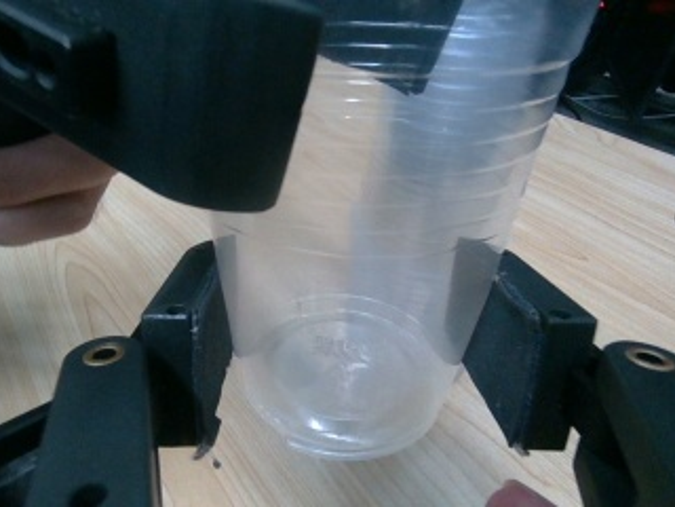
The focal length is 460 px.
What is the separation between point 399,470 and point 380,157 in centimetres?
19.8

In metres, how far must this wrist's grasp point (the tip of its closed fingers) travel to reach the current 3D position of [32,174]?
0.090

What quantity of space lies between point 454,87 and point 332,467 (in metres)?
0.196

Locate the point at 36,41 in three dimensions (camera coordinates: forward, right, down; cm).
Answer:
(4.6, -3.2, -2.3)

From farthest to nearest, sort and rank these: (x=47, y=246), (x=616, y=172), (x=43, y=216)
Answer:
(x=616, y=172) > (x=47, y=246) > (x=43, y=216)

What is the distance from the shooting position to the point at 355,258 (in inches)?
2.78

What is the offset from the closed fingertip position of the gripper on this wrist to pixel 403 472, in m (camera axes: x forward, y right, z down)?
(0.107, 0.032, 0.097)

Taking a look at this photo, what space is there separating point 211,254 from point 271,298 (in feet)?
0.069

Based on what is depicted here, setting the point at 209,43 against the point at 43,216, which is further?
the point at 43,216

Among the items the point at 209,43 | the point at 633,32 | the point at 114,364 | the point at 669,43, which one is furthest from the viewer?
the point at 633,32

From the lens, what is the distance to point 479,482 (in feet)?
0.715

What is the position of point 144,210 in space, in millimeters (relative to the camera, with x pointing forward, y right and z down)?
(364, -159, -36)

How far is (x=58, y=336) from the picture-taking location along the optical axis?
0.880 feet

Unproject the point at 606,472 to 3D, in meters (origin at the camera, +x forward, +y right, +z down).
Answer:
(0.070, 0.039, 0.032)

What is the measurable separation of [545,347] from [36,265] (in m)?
0.345

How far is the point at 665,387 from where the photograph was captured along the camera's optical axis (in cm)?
6.4

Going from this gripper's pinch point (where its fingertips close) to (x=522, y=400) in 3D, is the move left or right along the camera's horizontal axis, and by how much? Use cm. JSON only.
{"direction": "right", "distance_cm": 3.2}

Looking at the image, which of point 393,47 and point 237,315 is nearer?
point 393,47

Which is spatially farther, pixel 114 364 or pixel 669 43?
pixel 669 43

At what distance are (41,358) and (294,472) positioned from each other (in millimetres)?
165

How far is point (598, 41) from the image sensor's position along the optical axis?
5.944 ft

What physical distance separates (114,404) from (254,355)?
1.31 inches

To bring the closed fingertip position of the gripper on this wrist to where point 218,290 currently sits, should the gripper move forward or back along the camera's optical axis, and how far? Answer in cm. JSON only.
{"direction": "back", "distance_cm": 3.0}

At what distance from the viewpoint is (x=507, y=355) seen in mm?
83

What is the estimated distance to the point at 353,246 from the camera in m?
0.069

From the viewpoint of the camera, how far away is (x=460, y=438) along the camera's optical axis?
23.4cm

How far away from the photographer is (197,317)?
72 millimetres
